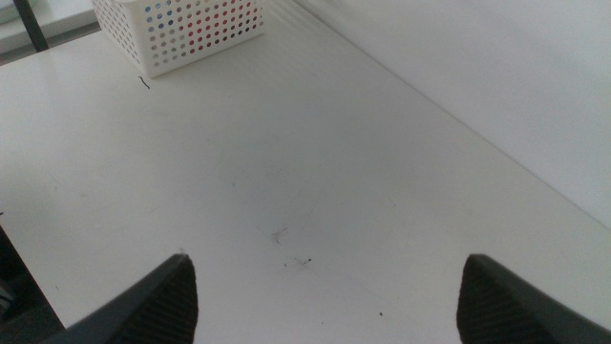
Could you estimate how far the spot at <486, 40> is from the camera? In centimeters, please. 60.0 cm.
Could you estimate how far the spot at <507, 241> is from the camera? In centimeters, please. 57.6 cm.
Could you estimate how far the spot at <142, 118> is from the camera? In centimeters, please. 62.2 cm.
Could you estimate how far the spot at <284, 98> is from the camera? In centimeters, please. 68.6 cm.
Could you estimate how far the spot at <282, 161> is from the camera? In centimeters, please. 60.9 cm.
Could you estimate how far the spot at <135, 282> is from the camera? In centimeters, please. 47.8 cm.
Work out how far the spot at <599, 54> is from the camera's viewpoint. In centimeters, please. 50.1 cm.
